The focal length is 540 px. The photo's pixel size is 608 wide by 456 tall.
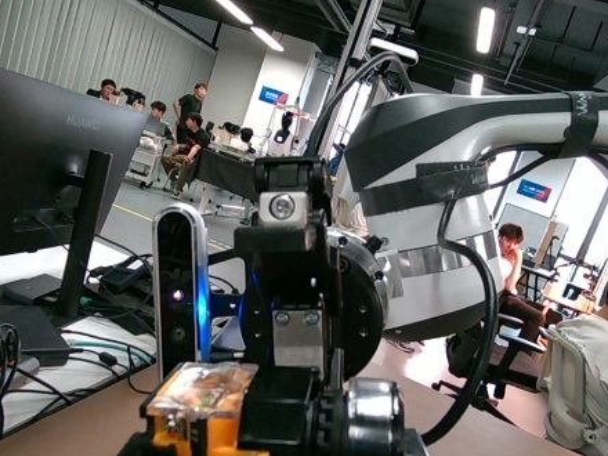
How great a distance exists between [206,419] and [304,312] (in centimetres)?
9.2

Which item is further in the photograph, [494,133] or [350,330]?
[494,133]

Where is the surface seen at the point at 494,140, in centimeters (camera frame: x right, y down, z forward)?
(12.7, -5.8, 35.8)

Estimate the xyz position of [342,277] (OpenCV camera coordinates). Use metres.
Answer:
(0.018, 0.024, 0.256)

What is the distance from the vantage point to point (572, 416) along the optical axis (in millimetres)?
2129

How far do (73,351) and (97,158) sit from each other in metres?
0.362

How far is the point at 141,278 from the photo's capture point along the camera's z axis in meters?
1.189

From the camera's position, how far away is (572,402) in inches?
84.03

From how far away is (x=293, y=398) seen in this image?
13.7 cm

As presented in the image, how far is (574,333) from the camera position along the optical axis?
2224 millimetres

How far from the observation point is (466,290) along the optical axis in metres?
0.343

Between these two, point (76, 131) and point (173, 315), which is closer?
point (173, 315)

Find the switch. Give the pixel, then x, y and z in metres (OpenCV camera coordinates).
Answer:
(202, 445), at (-0.025, 0.054, 0.131)

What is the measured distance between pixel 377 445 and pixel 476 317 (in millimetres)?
235

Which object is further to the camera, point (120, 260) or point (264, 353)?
point (120, 260)

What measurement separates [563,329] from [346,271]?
235.3 cm

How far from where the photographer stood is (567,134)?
0.359 m

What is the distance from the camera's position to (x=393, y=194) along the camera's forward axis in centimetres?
35.3
